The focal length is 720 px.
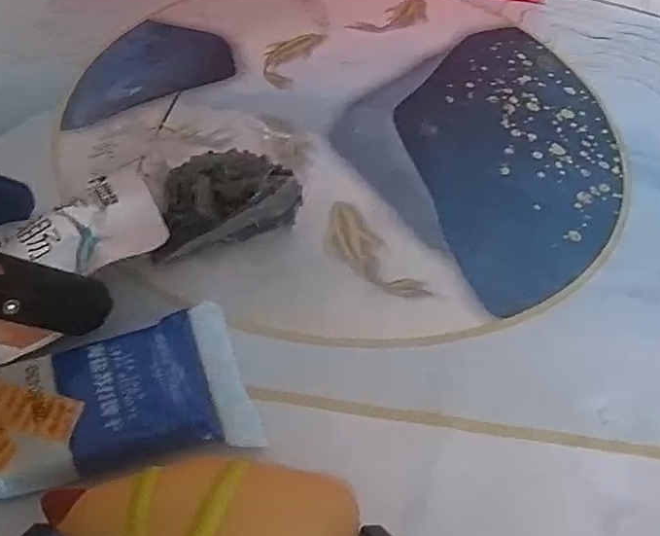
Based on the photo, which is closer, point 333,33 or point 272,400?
point 272,400

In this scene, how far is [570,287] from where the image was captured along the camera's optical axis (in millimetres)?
251

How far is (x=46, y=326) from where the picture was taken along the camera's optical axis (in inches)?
7.65

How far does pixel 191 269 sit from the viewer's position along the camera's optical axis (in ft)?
0.806

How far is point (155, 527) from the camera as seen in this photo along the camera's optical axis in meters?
0.126

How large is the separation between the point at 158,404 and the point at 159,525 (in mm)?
73

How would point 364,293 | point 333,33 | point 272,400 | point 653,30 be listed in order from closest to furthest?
point 272,400 < point 364,293 < point 333,33 < point 653,30

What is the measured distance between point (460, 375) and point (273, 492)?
0.106 meters

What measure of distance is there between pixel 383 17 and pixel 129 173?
187 millimetres

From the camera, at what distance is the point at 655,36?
37.6cm

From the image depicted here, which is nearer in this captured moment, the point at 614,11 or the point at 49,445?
the point at 49,445

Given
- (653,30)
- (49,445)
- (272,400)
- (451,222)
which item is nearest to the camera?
(49,445)

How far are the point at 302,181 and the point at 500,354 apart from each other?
10.0 cm

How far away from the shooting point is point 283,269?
24.7 centimetres

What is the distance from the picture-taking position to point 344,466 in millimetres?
202

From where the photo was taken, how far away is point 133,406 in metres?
0.194

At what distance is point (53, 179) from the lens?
0.274 meters

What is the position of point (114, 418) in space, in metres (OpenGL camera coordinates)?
(-0.060, -0.041, -0.191)

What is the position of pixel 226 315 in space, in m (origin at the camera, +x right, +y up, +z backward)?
(-0.033, -0.015, -0.234)

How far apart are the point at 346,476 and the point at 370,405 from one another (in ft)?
0.080

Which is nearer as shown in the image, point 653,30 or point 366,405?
point 366,405

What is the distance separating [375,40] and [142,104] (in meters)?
0.118

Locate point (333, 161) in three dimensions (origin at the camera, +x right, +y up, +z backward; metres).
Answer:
(0.002, 0.042, -0.285)
